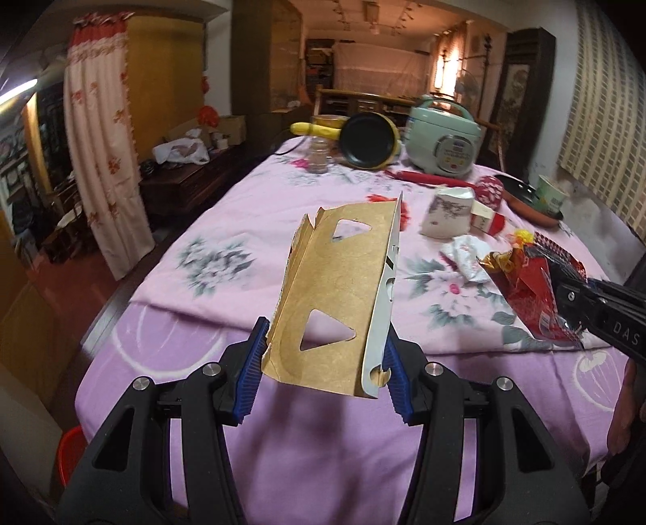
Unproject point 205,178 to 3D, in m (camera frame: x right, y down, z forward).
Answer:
(-0.882, -0.600, 1.648)

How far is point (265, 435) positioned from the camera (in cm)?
14.9

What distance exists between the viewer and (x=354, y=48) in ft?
11.668

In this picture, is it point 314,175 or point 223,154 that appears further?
point 223,154

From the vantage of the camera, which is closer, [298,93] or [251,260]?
[251,260]

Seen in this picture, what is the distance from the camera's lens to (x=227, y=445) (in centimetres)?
13.8

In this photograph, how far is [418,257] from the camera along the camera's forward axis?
32.3 cm

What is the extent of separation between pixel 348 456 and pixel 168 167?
1.956 metres

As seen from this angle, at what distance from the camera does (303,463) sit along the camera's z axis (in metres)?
0.134

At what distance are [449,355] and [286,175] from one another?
1.500ft

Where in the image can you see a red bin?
[71, 456]

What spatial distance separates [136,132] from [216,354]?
1.875m

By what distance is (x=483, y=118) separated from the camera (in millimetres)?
1758

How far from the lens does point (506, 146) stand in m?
1.409

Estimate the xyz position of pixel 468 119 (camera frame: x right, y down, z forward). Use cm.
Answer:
(40.9, -39.1, 53.3)

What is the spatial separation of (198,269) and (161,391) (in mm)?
225

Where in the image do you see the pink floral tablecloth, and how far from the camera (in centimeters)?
(226, 226), 32.8 centimeters

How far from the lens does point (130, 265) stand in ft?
4.731

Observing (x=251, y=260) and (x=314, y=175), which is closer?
(x=251, y=260)
